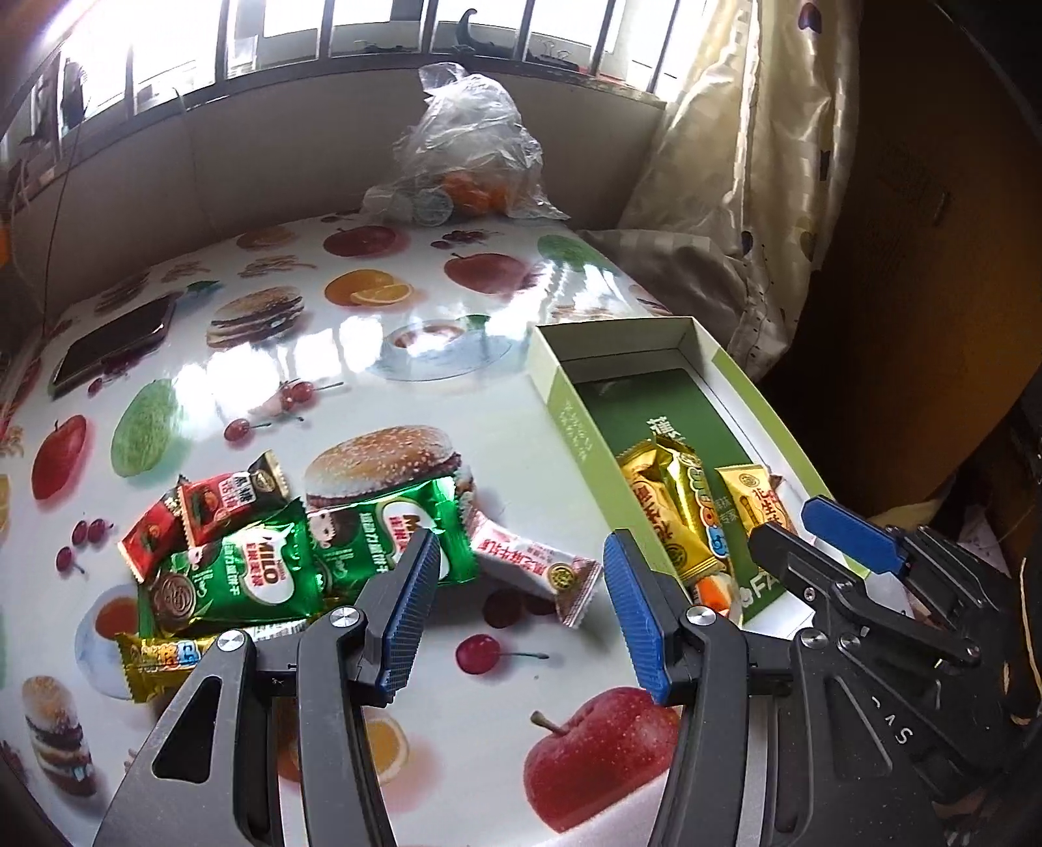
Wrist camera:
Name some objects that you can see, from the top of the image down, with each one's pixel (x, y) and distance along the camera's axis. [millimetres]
- clear plastic bag: [471, 153], 354 mm
- orange fruit: [340, 291], 309 mm
- orange fruit: [396, 292], 318 mm
- green cardboard box: [605, 386], 276 mm
- yellow snack packet: [680, 469], 214 mm
- yellow snack packet: [749, 487], 223 mm
- red snack packet: [212, 508], 161 mm
- green snack packet: [357, 541], 167 mm
- yellow snack packet: [692, 559], 180 mm
- green snack packet: [266, 571], 141 mm
- orange fruit: [389, 746], 127 mm

